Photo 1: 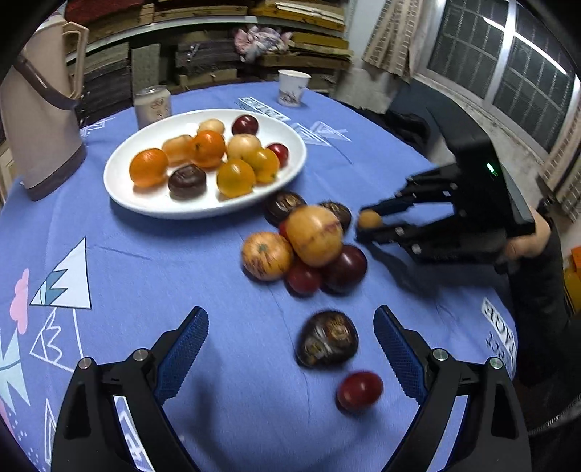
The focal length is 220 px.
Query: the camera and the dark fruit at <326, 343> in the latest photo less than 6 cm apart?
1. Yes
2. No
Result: 2
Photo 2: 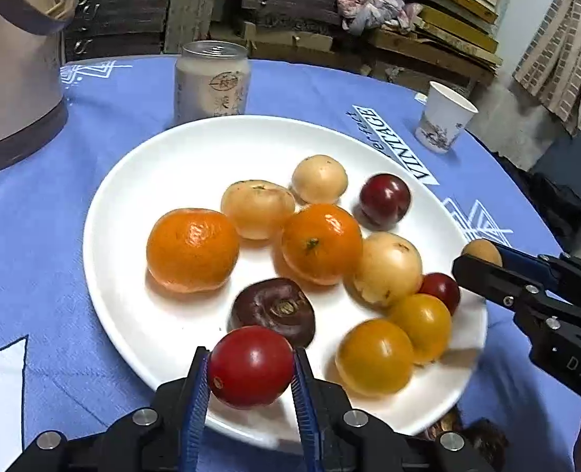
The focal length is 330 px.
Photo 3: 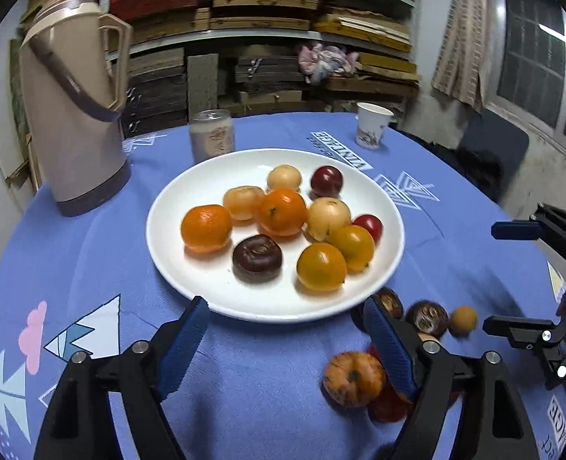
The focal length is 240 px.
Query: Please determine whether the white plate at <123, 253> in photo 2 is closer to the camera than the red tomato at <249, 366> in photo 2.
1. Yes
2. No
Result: 2
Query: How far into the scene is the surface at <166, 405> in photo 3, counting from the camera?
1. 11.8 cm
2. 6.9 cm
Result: 1
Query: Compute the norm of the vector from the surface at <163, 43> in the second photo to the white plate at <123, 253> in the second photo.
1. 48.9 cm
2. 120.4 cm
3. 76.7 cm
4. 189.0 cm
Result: 2
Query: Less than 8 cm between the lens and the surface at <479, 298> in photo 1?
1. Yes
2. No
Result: 2
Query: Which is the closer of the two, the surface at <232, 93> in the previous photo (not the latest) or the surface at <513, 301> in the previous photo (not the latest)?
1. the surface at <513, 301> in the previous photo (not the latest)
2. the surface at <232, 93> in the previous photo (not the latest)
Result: 1
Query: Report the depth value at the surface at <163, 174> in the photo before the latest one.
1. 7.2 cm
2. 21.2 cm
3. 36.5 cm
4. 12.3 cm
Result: 2
